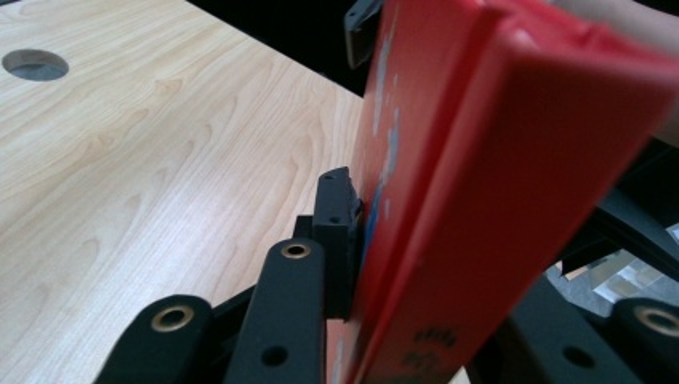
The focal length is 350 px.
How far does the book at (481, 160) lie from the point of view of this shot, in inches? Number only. 1.5
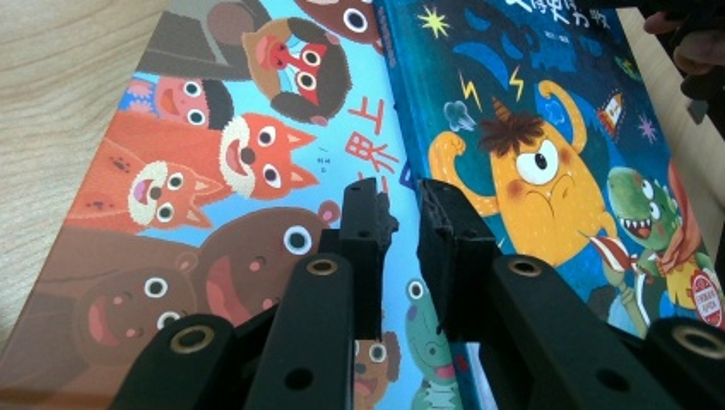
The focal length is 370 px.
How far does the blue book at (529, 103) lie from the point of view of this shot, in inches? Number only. 7.4
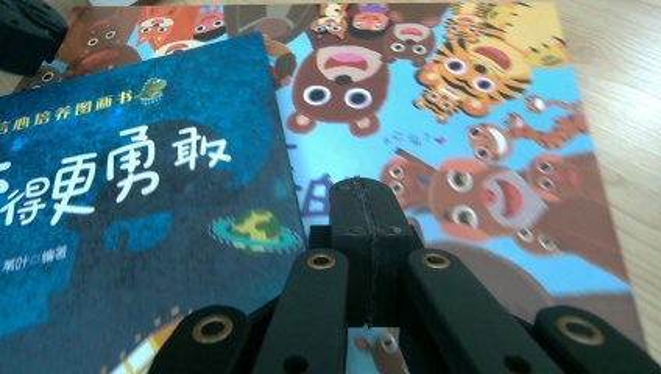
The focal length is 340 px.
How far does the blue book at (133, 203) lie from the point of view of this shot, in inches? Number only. 4.9
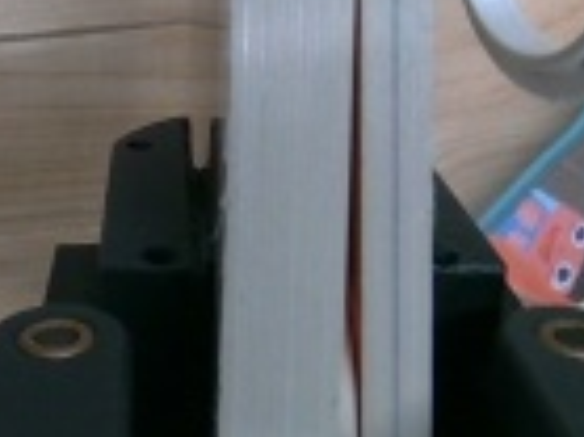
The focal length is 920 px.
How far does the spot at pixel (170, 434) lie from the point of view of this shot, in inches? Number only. 3.3
